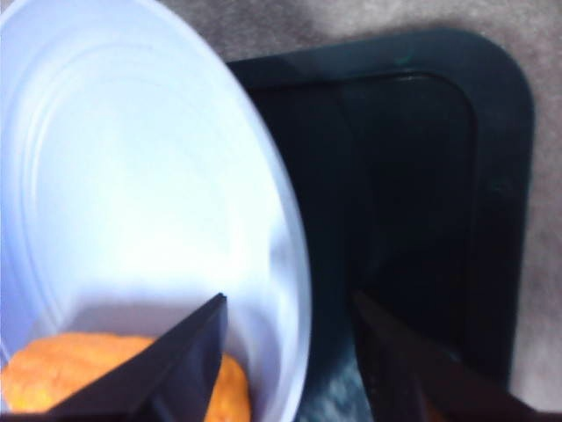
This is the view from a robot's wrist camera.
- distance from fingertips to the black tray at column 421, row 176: 5.5cm
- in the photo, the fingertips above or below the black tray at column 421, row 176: below
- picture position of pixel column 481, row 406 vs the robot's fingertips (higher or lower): lower
